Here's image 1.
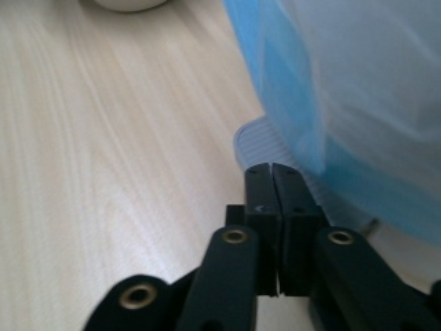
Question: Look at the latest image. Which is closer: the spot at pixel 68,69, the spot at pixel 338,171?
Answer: The spot at pixel 338,171.

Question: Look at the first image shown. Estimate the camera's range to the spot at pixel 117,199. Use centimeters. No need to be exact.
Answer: 17 cm.

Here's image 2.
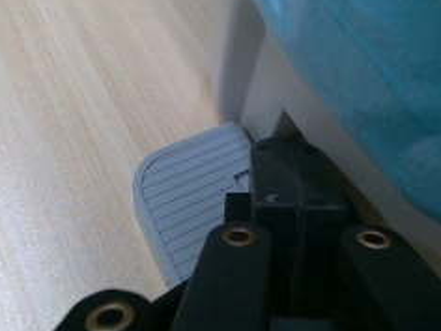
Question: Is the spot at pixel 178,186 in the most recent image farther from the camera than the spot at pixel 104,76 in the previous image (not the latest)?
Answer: No.

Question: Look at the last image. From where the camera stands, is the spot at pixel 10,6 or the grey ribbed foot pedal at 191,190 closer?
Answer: The grey ribbed foot pedal at 191,190.

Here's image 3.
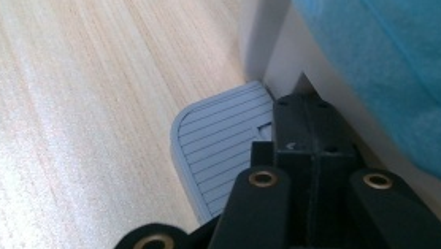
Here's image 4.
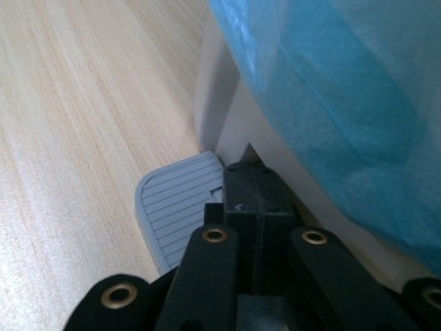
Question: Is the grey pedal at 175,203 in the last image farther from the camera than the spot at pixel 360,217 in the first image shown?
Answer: No.

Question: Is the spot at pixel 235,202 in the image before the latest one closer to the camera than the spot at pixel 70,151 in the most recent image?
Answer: Yes.

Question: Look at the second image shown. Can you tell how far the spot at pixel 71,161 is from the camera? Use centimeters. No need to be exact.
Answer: 12 cm.

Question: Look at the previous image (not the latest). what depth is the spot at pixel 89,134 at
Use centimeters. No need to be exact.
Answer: 12 cm.

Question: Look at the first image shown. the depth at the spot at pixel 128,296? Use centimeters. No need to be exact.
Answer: 6 cm.

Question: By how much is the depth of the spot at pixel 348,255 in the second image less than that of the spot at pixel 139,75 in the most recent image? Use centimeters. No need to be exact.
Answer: 9 cm.

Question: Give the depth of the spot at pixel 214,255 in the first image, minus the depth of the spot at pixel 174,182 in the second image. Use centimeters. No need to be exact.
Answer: -5 cm.

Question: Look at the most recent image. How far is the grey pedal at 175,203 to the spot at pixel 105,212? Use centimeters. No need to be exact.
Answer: 3 cm.

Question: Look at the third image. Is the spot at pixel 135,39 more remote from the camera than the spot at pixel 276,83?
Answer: Yes.

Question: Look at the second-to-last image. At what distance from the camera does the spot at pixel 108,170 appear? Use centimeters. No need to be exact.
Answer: 11 cm.

